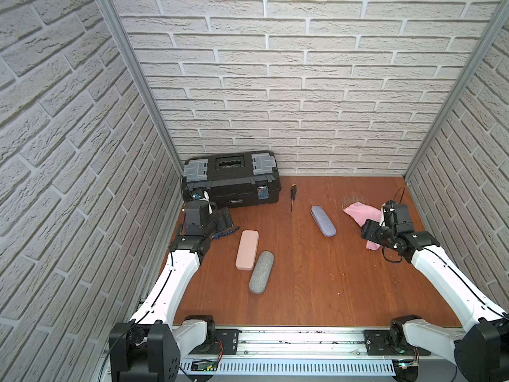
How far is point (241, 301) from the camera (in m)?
0.839
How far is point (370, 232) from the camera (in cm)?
75.5
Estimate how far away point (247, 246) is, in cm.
94.4
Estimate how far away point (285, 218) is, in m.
1.066
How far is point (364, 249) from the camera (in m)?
0.971
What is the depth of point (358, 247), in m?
0.973
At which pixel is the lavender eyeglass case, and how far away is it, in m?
(318, 214), 1.037 m
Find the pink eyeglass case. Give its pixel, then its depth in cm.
(247, 253), 92.4 cm
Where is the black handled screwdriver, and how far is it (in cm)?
(293, 188), 114.8 cm
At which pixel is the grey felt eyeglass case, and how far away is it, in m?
(258, 282), 0.844 m
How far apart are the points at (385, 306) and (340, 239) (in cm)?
29.3
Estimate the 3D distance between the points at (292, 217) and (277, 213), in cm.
7.3
